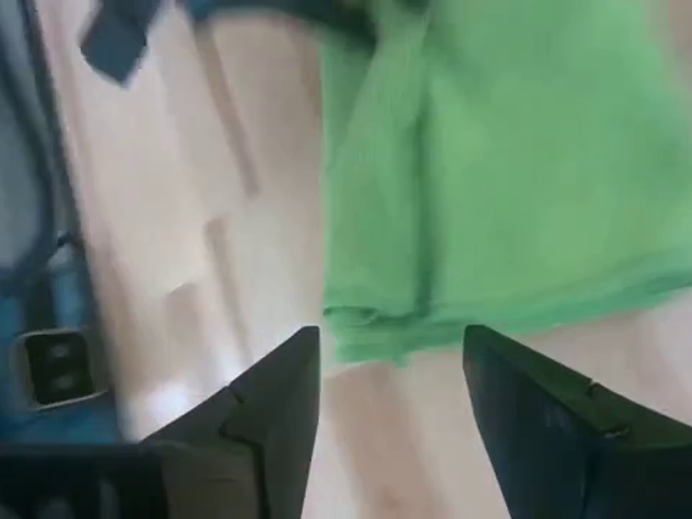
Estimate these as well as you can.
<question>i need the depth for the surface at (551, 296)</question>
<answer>approx. 170 mm</answer>
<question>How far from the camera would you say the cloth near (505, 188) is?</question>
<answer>approx. 178 mm</answer>
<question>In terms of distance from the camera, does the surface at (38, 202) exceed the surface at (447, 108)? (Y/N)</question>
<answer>Y</answer>
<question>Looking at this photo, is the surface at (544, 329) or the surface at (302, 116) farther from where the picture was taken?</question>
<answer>the surface at (302, 116)</answer>
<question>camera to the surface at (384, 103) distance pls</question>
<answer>approx. 188 mm</answer>
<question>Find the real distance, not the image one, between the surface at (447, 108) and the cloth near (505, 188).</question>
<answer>approx. 39 mm</answer>
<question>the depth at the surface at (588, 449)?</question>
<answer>approx. 61 mm</answer>
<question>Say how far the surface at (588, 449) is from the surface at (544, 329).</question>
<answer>approx. 121 mm</answer>
